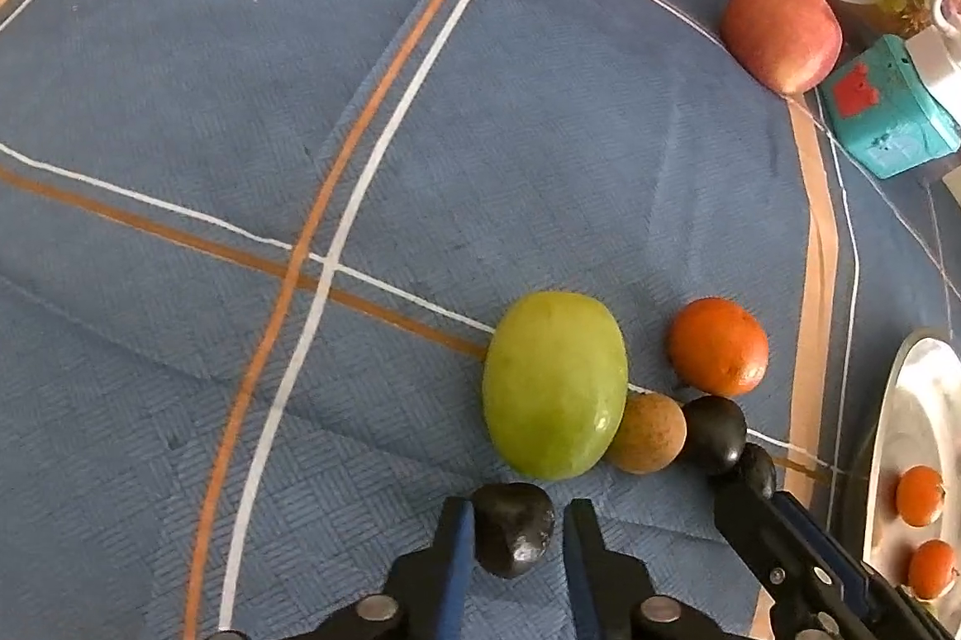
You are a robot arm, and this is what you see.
1. Horizontal direction for moving the metal plate seen at column 928, row 421 to the orange seen at column 717, row 346? (left/right)
Left.
2. Horizontally in the photo, is the path from the green fruit seen at column 556, row 361 to the orange seen at column 717, row 346 to the right or to the left?
Right.
3. From this view, does the green fruit seen at column 556, row 361 appear wider than 5 centimeters?
No.
4. relative to the camera, is the orange seen at column 717, row 346 farther or closer than the metal plate seen at column 928, row 421?
Closer.
